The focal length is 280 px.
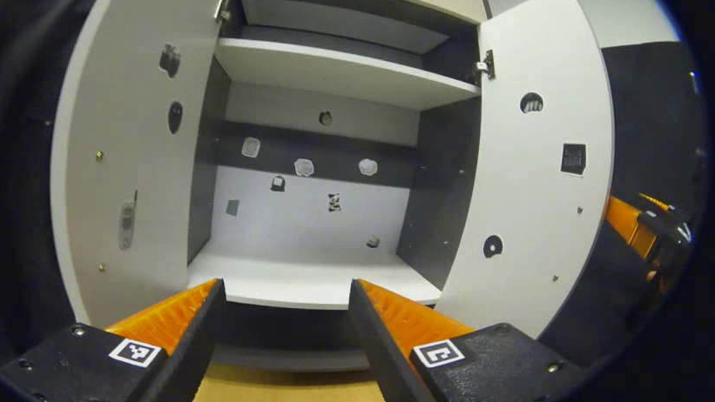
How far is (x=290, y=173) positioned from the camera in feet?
2.081

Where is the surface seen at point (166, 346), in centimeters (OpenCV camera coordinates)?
(-6.1, 6.4, 7.0)

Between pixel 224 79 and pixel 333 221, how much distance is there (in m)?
0.451

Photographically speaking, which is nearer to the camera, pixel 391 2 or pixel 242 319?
pixel 391 2

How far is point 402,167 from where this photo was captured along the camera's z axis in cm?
70.4

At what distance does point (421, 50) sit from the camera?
0.615 meters

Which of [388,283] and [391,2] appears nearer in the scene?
[391,2]

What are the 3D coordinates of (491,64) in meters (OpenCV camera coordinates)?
(0.257, -0.252, 0.401)

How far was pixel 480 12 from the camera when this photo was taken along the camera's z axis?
40.2 cm

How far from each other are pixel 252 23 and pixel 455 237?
0.708 meters

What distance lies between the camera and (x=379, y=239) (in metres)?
0.728

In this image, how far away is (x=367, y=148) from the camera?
670mm

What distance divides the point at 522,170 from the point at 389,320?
0.352 metres

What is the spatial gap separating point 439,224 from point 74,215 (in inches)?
22.82

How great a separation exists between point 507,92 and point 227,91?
22.44 inches

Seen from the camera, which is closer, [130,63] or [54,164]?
[54,164]

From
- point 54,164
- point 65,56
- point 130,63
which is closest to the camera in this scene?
point 54,164

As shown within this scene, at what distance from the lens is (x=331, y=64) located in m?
0.404

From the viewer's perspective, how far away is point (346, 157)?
0.661 m

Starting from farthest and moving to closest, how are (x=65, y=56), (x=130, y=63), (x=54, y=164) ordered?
(x=65, y=56) → (x=130, y=63) → (x=54, y=164)

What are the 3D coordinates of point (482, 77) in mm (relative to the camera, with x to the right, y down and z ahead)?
(246, -239, 435)

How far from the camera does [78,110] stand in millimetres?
85

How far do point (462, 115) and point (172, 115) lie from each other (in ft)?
1.666
